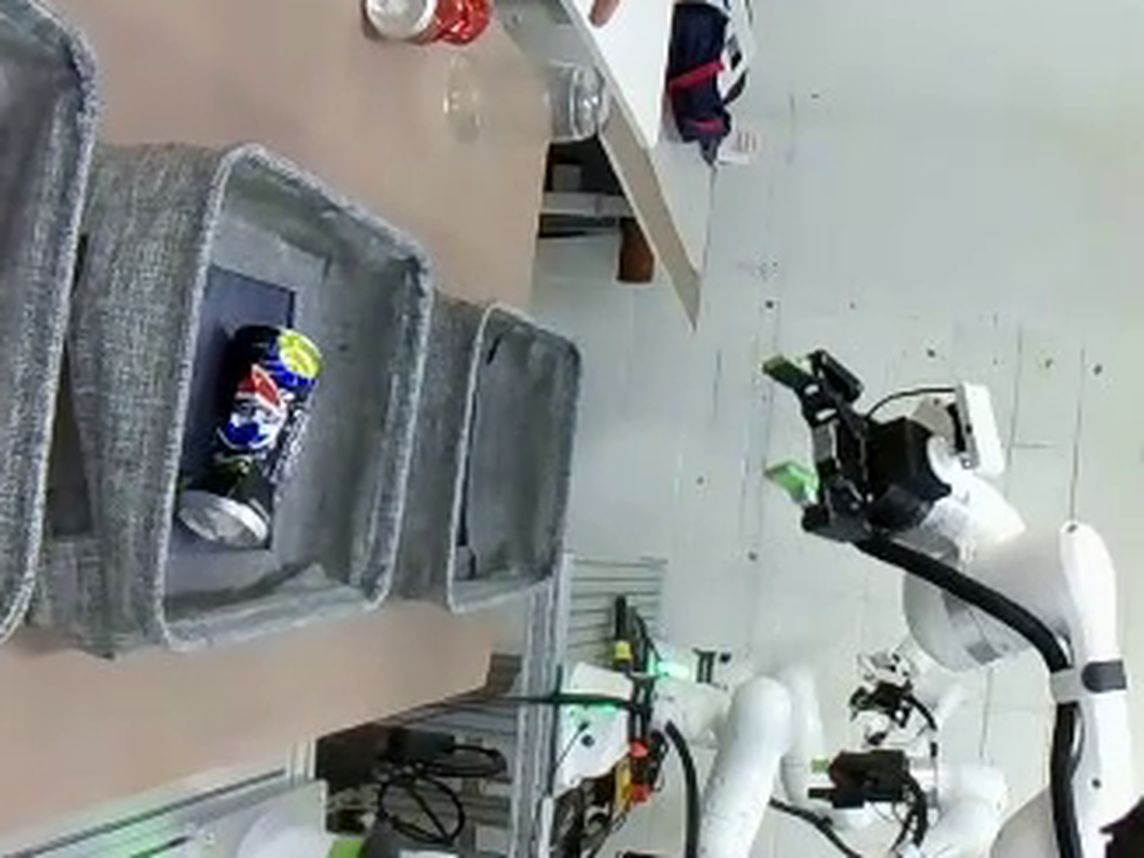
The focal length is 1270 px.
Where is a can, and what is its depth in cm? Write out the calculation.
Pixel: (229, 502)
Opposite edges: (217, 545), (284, 331)
Apparent span = √((284 - 217)² + (545 - 331)²) = 224 px
Real span ≈ 12.0 cm
Distance from the camera = focal length · real span / apparent span = 1270 · 12.0 / 224 = 68.0 cm
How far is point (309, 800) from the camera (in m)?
1.110
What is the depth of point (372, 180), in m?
0.841
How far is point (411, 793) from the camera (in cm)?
249.0
